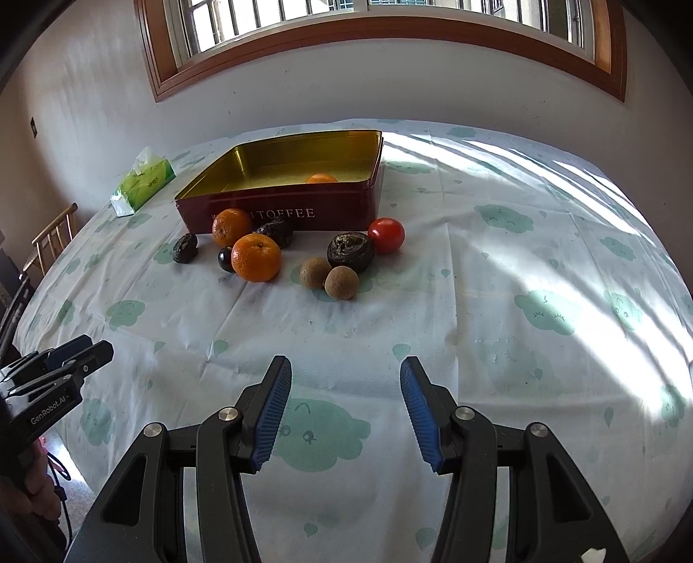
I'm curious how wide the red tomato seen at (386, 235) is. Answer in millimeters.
approximately 28 mm
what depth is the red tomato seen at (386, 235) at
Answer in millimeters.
approximately 209 mm
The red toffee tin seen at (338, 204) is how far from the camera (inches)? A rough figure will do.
approximately 9 in
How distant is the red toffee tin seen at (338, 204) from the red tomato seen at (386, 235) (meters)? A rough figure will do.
approximately 0.06 m
